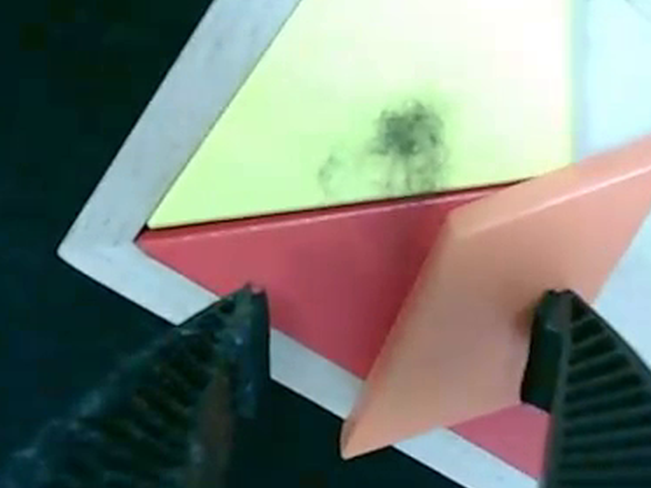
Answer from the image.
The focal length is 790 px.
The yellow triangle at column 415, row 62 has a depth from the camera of 12.1cm.
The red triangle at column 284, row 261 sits 13.9cm from the camera.
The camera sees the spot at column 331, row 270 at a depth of 13.9cm.
